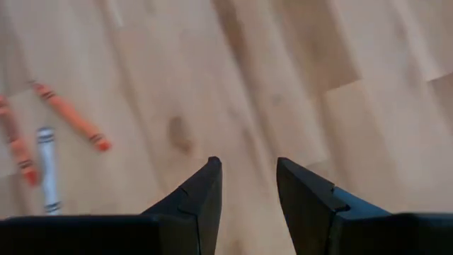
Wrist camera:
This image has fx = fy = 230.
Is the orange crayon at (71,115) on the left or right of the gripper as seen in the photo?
Left, judging by the image.
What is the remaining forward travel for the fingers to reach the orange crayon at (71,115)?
Approx. 96 millimeters.
